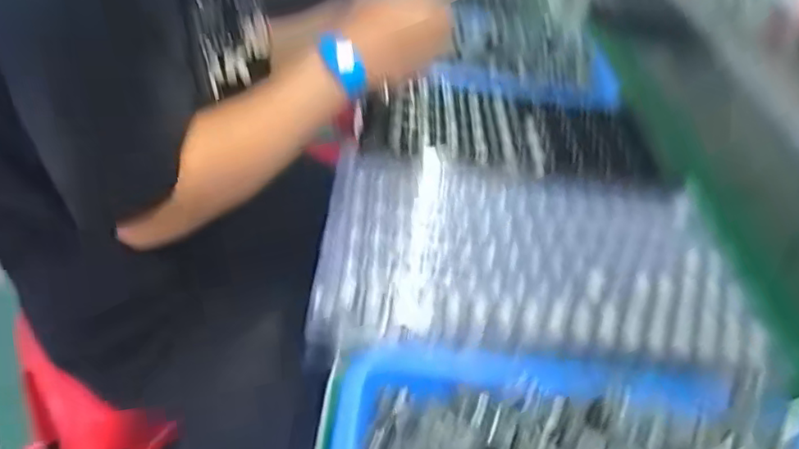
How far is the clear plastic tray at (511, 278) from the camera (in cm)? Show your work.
Opposite edges: (309, 311), (768, 336)
True size ≈ 40.4 cm
Apparent size = √((768 - 309)² + (336 - 311)²) = 460 px
Focal length ≈ 630 px
Distance from the camera = focal length × true size / apparent size = 630 × 40.4 / 460 = 55.3 cm
